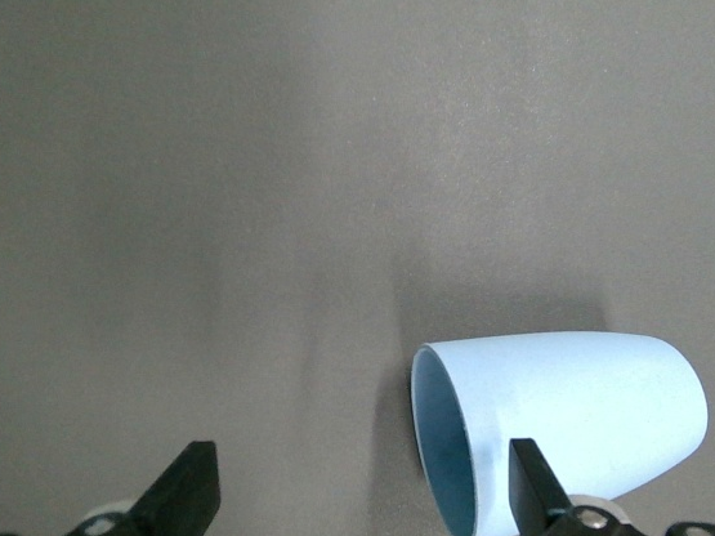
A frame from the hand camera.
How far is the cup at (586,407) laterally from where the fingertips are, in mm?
Right 77 millimetres.
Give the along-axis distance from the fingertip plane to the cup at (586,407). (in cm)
1.3 centimetres.
